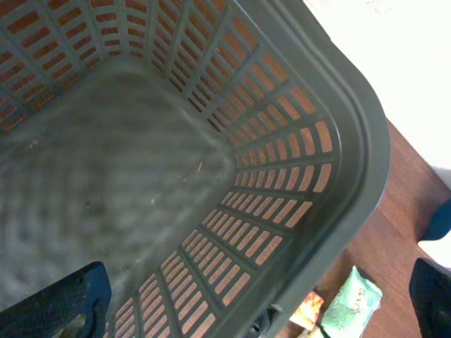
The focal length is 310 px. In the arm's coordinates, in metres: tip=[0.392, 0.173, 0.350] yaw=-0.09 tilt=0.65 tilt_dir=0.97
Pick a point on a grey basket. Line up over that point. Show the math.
Grey basket: pixel (271, 169)
Going straight down, the gripper lands at: (173, 217)
Gap right in the image ~ 0.096 m
Gap up in the image ~ 0.059 m
Image right, in the arm's axes = (cos(yaw), sin(yaw)) = (cos(-0.09), sin(-0.09)) = (0.996, -0.090)
Image up, in the arm's axes = (-sin(yaw), cos(yaw)) = (0.090, 0.996)
Move = gap right * image right + gap up * image up = 0.096 * (0.996, -0.090) + 0.059 * (0.090, 0.996) = (0.101, 0.050) m
Target = tip + move = (0.392, 0.173) + (0.101, 0.050) = (0.493, 0.223) m
Length of the move = sqrt(0.101**2 + 0.050**2) = 0.113 m
Lined up before the move (within 0.02 m)? 0.113 >= 0.02, so no
